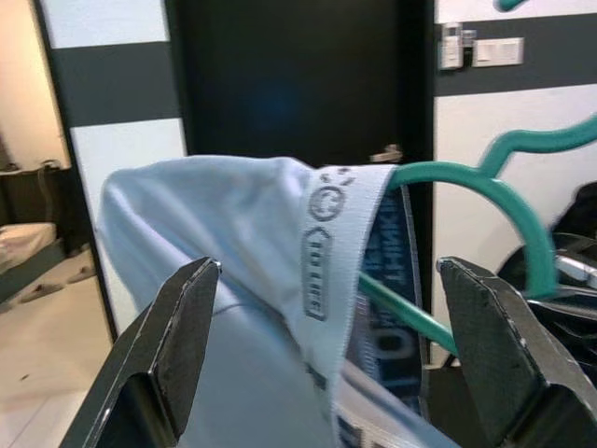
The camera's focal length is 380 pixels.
**Which of pixel (275, 231) and pixel (175, 330) is at the front, depth-wise?**
pixel (175, 330)

**Which of pixel (456, 306) and pixel (88, 398) is at the front, depth-wise?**
pixel (88, 398)

**what is distance of pixel (176, 423) to the camera
Measure in centimetres.**
7.7cm

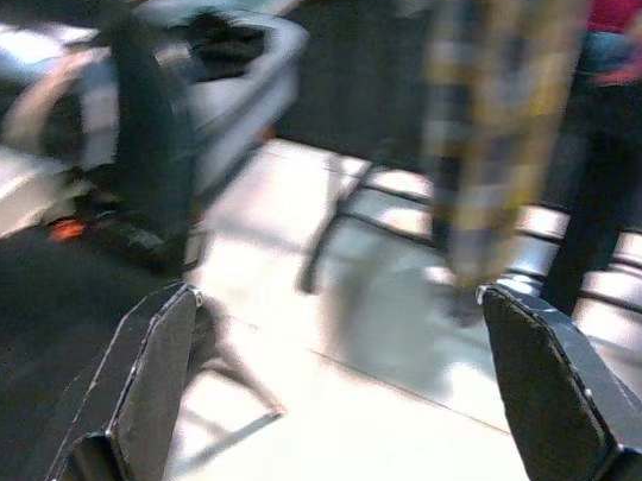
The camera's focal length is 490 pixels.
**Which of pixel (592, 412) and pixel (287, 393) is at the front, depth-wise?**
pixel (592, 412)

**Which of pixel (539, 385) and pixel (426, 380) is at the front, depth-wise?**
pixel (539, 385)

**what is distance of pixel (578, 415) to the camera
Measure in centimetres.**
7.3cm

